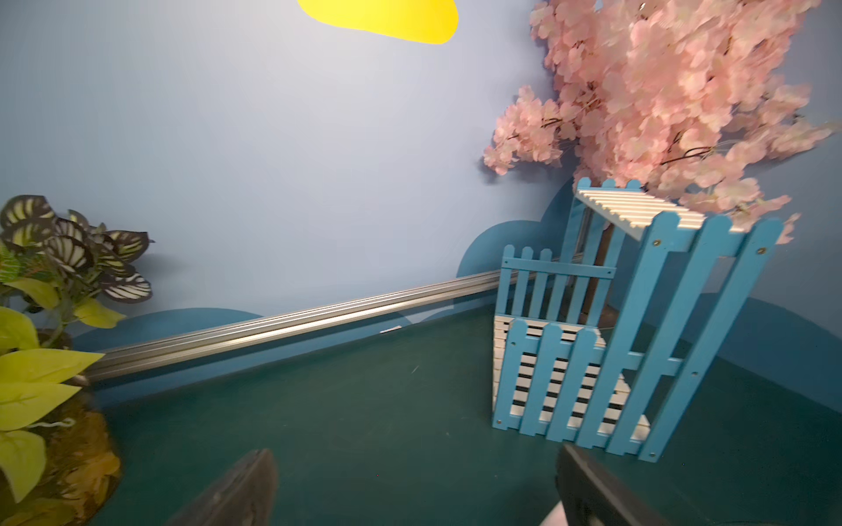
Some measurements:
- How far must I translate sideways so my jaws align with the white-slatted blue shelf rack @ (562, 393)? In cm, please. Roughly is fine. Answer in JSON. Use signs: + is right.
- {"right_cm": 17}
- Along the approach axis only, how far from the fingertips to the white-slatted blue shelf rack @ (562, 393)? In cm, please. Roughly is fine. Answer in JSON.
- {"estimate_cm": 19}
